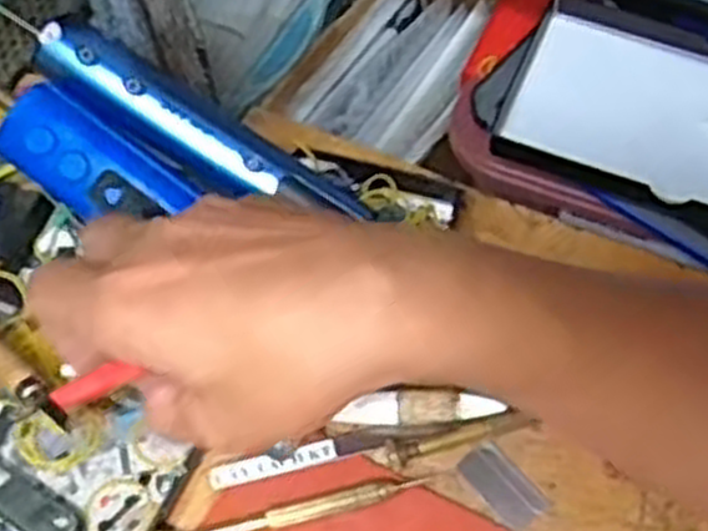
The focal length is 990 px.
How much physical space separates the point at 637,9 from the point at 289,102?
0.688ft

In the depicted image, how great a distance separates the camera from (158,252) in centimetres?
33.4

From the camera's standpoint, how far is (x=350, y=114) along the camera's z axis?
60.8 cm

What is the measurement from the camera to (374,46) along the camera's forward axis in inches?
24.72

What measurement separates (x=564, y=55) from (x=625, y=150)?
63 mm

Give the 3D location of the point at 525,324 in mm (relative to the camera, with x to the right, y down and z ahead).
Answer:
(55, 19, 309)

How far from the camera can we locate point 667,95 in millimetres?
488

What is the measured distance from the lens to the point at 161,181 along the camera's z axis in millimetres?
415

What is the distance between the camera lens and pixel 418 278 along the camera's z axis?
304mm

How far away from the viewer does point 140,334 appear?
321mm

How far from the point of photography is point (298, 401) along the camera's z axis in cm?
31.3

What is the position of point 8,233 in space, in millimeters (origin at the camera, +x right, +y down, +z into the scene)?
(-149, -14, 465)

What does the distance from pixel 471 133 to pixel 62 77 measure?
0.199 metres

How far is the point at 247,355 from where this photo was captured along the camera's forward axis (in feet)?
1.016

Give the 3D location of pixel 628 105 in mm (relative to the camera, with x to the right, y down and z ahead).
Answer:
(138, -80, 483)

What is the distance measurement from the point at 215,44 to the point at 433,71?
0.476 feet

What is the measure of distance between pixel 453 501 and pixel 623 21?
0.269 meters

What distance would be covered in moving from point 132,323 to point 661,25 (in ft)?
1.052
